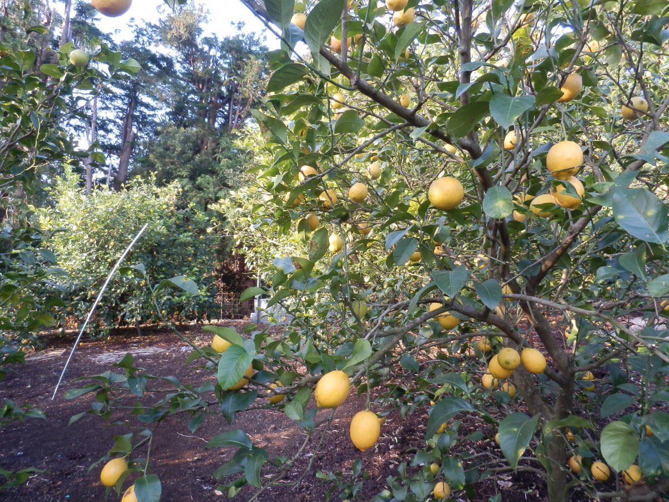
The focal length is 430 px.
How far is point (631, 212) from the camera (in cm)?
70.7
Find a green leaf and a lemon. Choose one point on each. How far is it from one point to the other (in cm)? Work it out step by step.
Green leaf: pixel (516, 435), depth ~ 81.3 cm
Lemon: pixel (364, 429), depth ~ 79.2 cm
Difference in the image plane ~ 28.7 cm
Depth difference = 81.3 - 79.2 = 2.1 cm
Straight-line distance = sqrt(difference in the image plane**2 + depth difference**2) = sqrt(28.7**2 + 2.1**2) = 28.8 cm
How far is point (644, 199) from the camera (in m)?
0.711
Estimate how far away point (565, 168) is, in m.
0.850
